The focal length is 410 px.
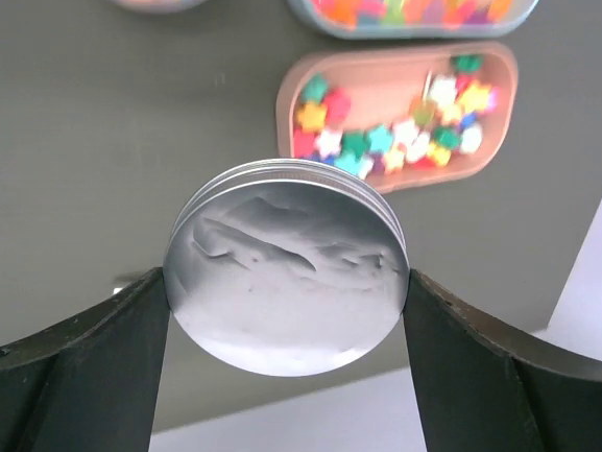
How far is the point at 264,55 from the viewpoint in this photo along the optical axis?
28.5cm

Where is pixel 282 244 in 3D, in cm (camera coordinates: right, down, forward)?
(-0.6, 0.6, 13.1)

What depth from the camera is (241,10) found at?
0.875 feet

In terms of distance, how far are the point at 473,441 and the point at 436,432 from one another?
24mm

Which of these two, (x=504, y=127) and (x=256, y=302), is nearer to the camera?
(x=256, y=302)

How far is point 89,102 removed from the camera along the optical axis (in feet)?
0.855

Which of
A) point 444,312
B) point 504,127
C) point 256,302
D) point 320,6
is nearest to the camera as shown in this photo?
point 444,312

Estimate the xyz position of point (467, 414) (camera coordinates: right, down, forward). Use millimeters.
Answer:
(39, 44, 94)

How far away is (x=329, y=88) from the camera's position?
0.997 feet

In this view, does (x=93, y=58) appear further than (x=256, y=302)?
Yes

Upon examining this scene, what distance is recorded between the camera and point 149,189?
0.982 feet

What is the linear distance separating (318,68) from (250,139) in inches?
2.94

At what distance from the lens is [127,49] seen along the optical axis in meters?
0.255

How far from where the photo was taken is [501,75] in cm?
32.3

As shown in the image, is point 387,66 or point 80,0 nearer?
point 80,0

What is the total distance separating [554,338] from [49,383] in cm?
66.8

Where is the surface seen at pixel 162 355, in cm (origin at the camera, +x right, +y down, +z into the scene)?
(-4.4, 4.1, 13.0)

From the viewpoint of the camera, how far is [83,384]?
3.23 inches

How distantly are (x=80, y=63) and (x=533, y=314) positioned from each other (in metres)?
0.596

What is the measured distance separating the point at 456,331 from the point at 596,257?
53.7 cm

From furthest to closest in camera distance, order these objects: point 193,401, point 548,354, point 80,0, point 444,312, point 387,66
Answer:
point 193,401
point 387,66
point 80,0
point 444,312
point 548,354

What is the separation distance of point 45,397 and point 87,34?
24.2 cm

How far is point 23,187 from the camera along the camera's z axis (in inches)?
10.62
